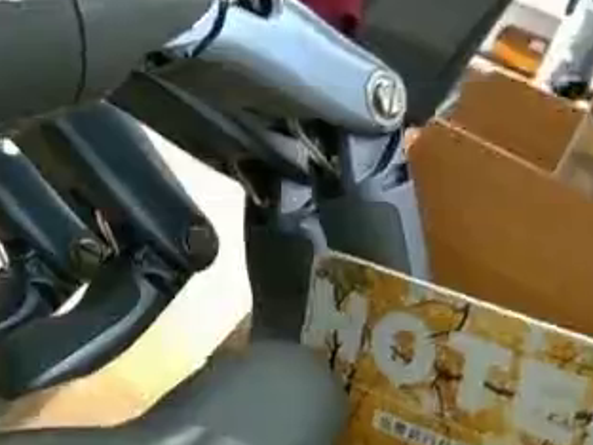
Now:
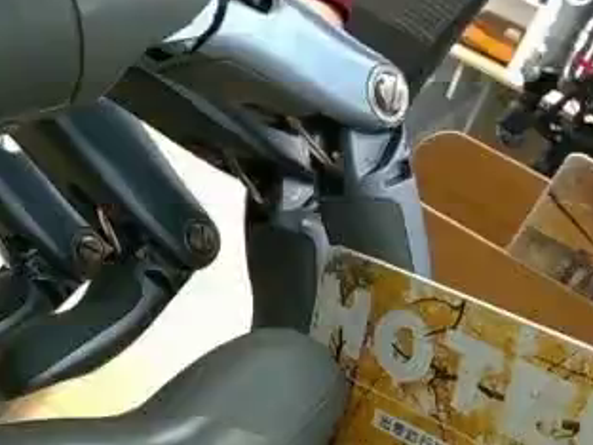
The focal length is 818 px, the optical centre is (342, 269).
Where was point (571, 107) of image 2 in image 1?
out of view
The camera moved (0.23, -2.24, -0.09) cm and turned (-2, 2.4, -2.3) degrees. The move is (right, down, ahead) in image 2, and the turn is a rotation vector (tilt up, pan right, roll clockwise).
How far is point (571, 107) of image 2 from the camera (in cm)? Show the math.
In image 1: out of view, so can't triangulate
Estimated depth: about 175.3 cm
